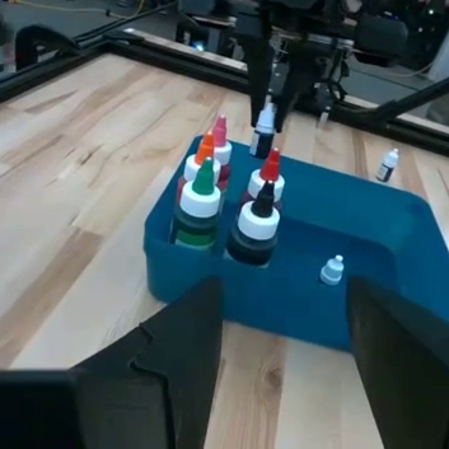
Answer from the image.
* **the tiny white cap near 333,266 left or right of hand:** Right.
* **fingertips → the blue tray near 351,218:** 36.9 cm.
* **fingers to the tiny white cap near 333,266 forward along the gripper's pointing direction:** 22.0 cm.
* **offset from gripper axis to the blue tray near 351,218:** Right: 10.2 cm and down: 9.6 cm.
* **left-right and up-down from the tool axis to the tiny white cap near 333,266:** Right: 5.9 cm and down: 9.8 cm.
